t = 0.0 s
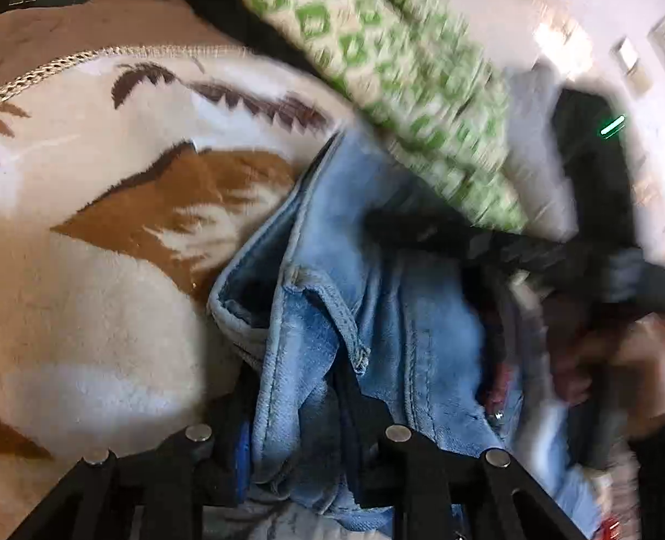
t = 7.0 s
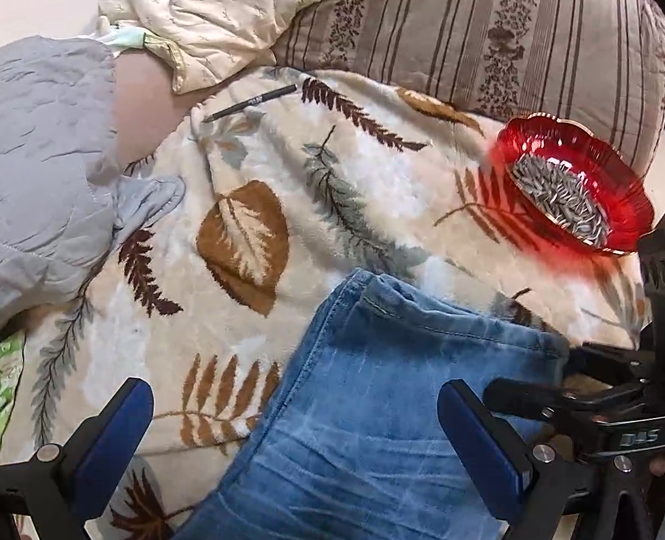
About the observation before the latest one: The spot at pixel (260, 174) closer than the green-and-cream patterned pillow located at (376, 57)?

Yes.

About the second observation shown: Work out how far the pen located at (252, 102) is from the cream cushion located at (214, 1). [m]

0.226 m.

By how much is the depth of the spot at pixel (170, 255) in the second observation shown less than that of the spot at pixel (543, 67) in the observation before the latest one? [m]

0.251 m.

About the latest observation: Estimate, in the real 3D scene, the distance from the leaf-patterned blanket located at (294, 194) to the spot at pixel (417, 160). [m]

0.146 m.

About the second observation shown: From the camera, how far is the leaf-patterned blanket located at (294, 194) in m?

0.341 m.

